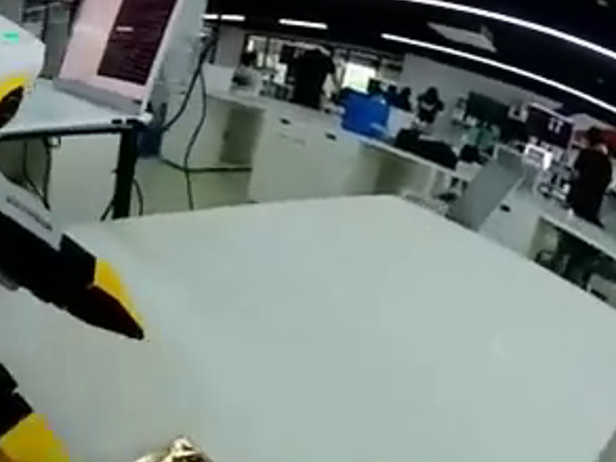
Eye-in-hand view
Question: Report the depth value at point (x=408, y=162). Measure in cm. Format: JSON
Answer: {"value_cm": 282.5}

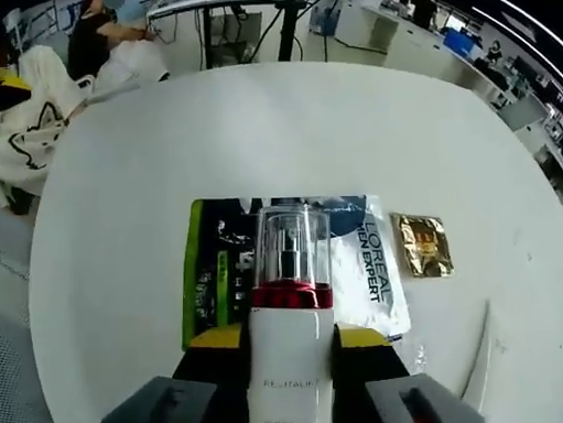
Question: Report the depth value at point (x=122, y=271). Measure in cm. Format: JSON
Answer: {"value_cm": 14.6}

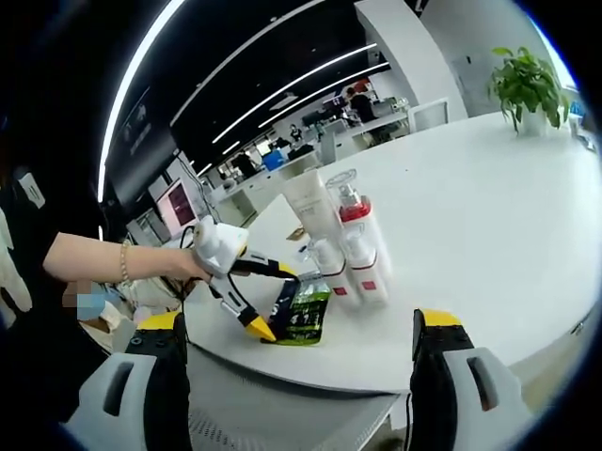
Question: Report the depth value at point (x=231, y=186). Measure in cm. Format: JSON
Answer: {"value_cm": 420.7}

